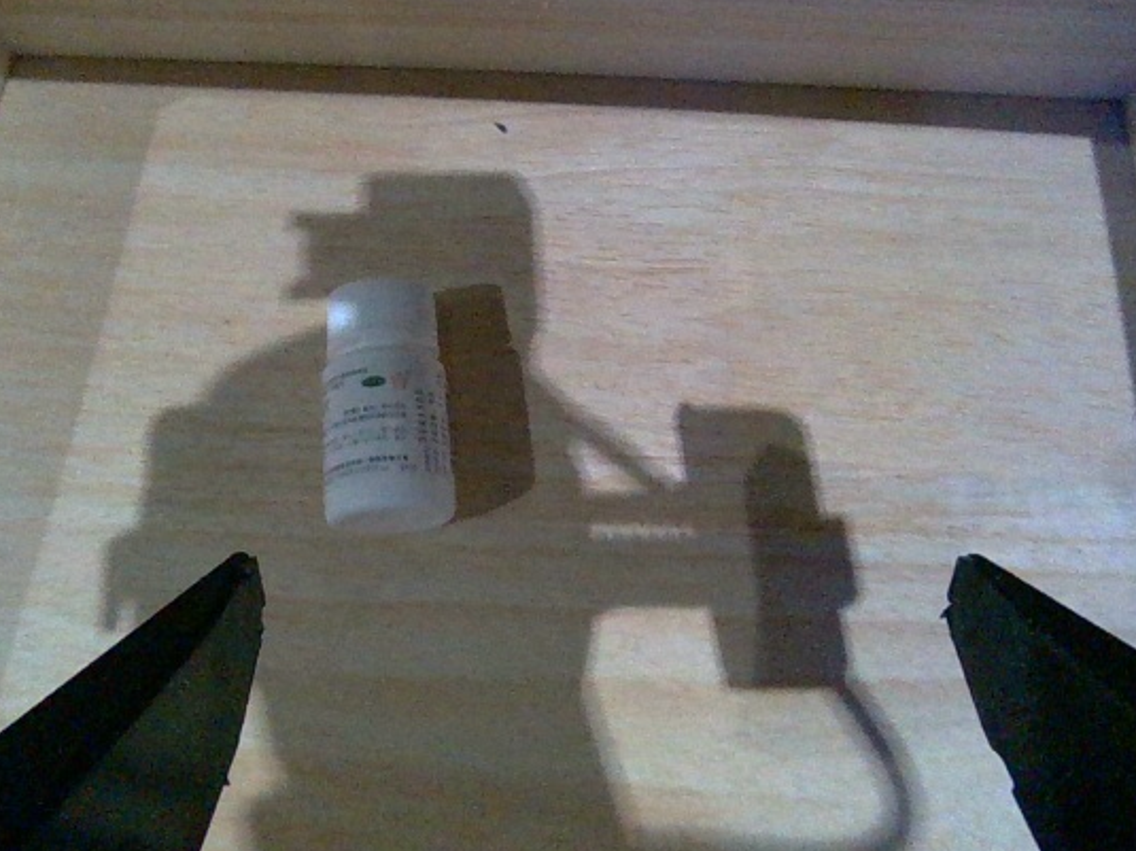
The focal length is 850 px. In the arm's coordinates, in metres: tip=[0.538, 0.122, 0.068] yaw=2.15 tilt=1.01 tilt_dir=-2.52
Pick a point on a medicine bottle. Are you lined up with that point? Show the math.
Medicine bottle: pixel (387, 406)
Spot straight below the gripper: (588, 706)
Gap right in the image ≈ -0.044 m
Gap up in the image ≈ 0.059 m
Image right, in the arm's axes = (cos(yaw), sin(yaw)) = (cos(2.15), sin(2.15)) = (-0.547, 0.837)
Image up, in the arm's axes = (-sin(yaw), cos(yaw)) = (-0.837, -0.547)
Move = gap right * image right + gap up * image up = -0.044 * (-0.547, 0.837) + 0.059 * (-0.837, -0.547) = (-0.025, -0.069) m
Goal = tip + move = (0.538, 0.122) + (-0.025, -0.069) = (0.513, 0.053) m
Length of the move = sqrt((-0.025)^2 + (-0.069)^2) = 0.073 m
Lined up (within 0.02 m)? 0.073 >= 0.02, so no
